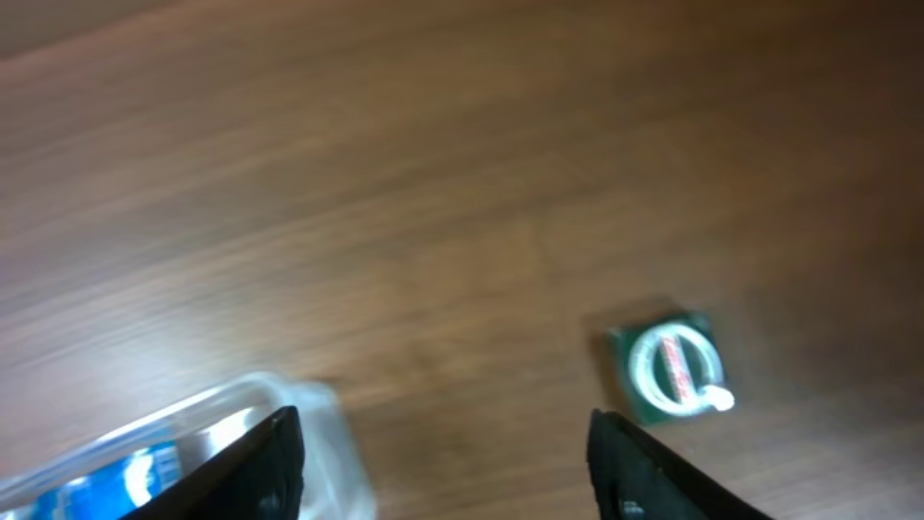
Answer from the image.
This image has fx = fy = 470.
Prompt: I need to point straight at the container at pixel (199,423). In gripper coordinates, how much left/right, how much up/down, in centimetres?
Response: left 19.1, then down 18.2

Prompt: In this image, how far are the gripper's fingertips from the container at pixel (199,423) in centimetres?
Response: 32.4

